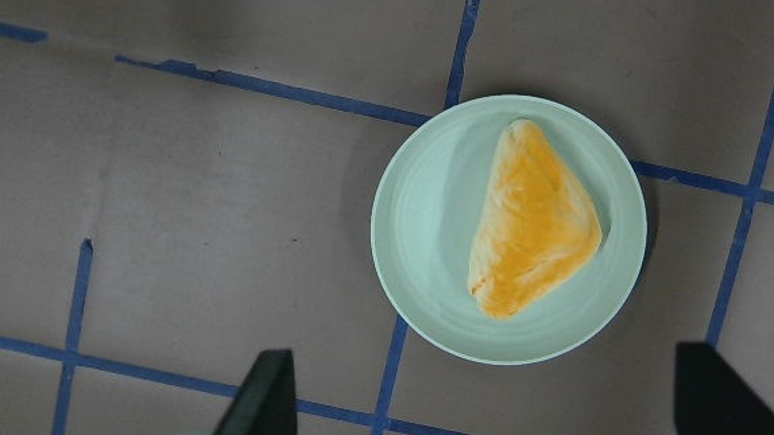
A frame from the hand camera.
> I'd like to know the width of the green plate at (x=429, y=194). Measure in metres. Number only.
0.201
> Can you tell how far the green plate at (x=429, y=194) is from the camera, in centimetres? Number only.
46.4
